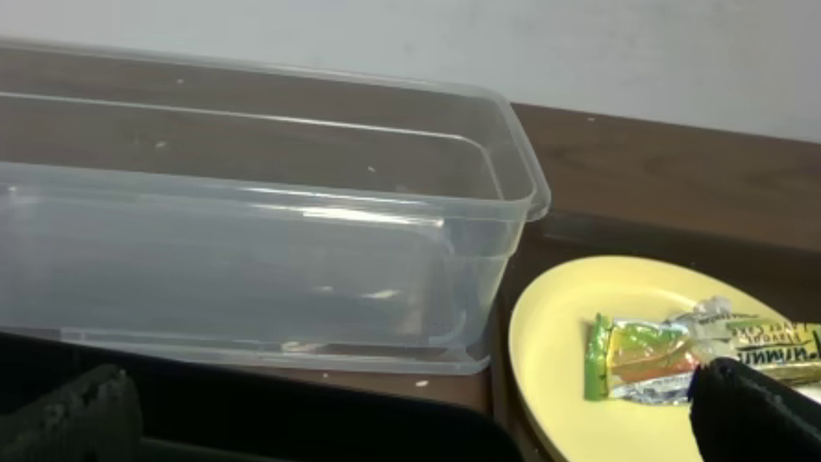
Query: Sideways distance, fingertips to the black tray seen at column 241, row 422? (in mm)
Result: 70 to the left
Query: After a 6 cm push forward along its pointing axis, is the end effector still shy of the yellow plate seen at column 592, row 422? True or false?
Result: true
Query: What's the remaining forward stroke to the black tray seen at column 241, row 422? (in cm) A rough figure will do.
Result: 11
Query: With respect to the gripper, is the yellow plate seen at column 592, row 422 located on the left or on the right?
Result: right
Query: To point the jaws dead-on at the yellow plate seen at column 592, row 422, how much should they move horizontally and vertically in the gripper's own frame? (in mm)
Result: 88 to the right, 158 down
